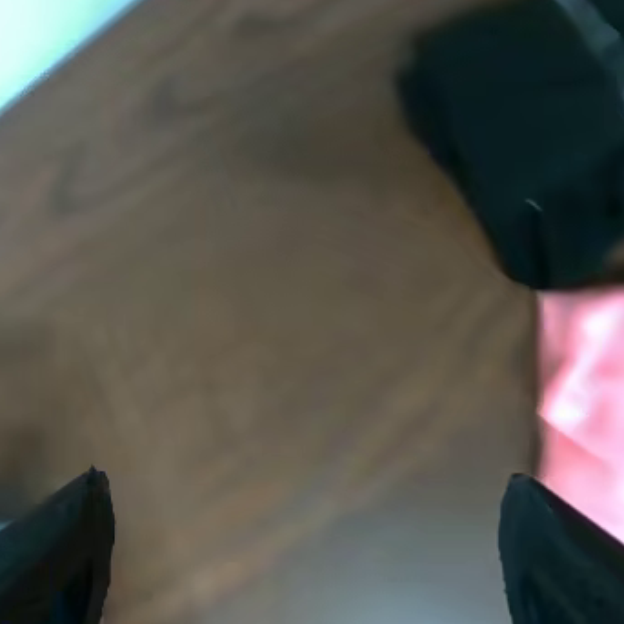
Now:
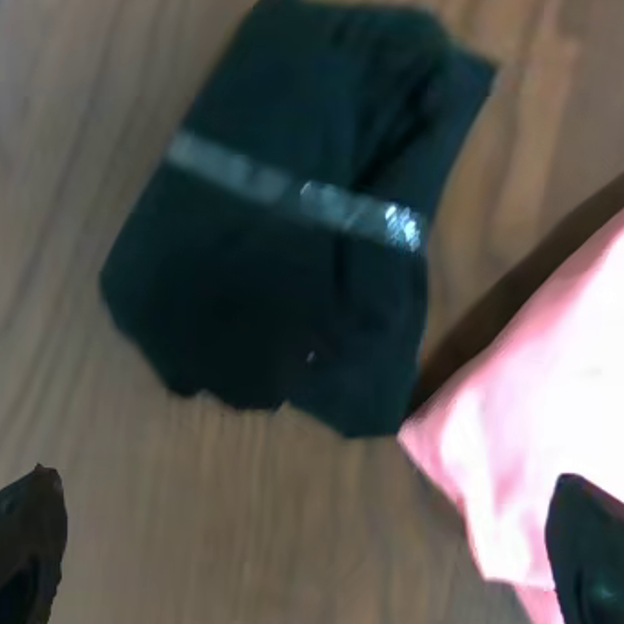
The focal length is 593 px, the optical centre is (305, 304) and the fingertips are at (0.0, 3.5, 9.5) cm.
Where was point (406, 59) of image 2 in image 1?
out of view
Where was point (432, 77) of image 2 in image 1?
out of view
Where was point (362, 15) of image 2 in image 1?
out of view
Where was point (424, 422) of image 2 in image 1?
[578, 298]
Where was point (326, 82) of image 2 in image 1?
out of view
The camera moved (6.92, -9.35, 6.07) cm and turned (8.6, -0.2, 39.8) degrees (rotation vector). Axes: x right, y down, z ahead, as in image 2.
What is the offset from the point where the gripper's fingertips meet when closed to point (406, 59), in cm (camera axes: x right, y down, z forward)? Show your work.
Same point in image 1: out of view, so can't triangulate
Estimated depth ≈ 20.5 cm
Right of the camera = (x - centre x) * depth / focal length = (406 - 305) * 20.5 / 593 = 3.5 cm
Down from the camera = (y - centre y) * depth / focal length = (59 - 304) * 20.5 / 593 = -8.5 cm
Offset = (right, down, depth) - fingertips = (3.5, -8.5, 20.5) - (0.0, 3.5, 9.5) = (3.5, -12.0, 11.0) cm
Between the fingers? no
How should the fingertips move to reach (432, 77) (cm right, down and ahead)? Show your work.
Same point in image 1: out of view, so can't triangulate
Estimated depth ≈ 20.4 cm
Right of the camera = (x - centre x) * depth / focal length = (432 - 305) * 20.4 / 593 = 4.4 cm
Down from the camera = (y - centre y) * depth / focal length = (77 - 304) * 20.4 / 593 = -7.8 cm
Offset = (right, down, depth) - fingertips = (4.4, -7.8, 20.4) - (0.0, 3.5, 9.5) = (4.4, -11.3, 10.9) cm
Between the fingers? no
